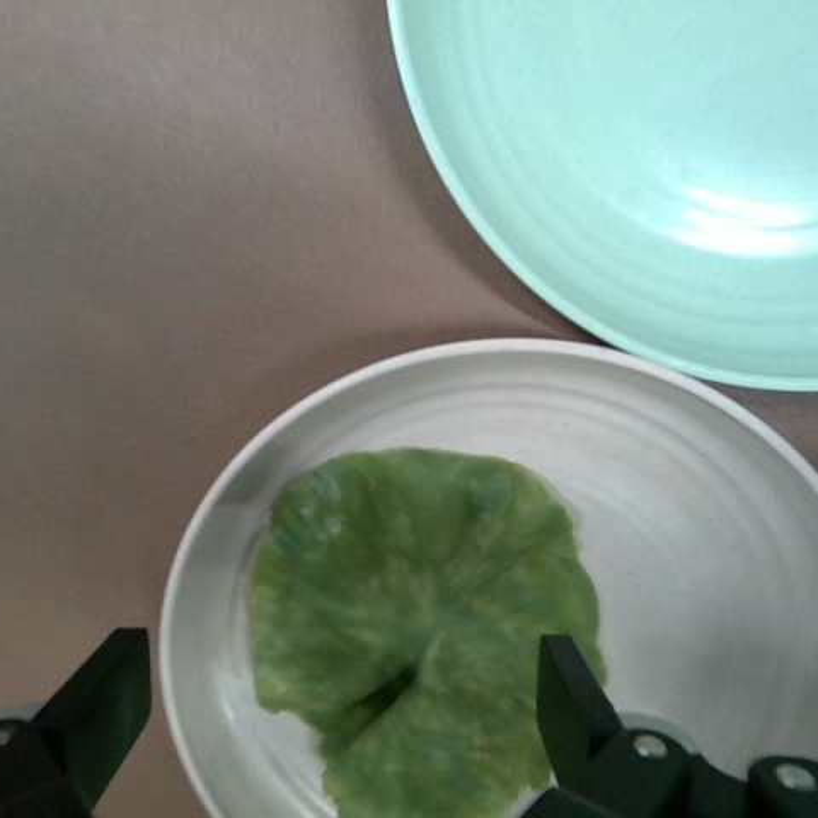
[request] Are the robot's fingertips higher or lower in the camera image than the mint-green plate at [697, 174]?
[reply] In the camera image, the robot's fingertips appear lower than the mint-green plate at [697, 174].
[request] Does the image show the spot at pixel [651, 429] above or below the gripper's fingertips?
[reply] In the image, the spot at pixel [651, 429] is above the gripper's fingertips.
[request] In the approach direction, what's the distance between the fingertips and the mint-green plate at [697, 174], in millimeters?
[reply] 11 millimeters.
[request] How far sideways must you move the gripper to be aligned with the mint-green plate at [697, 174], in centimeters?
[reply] Looks like 8.8 centimeters right.
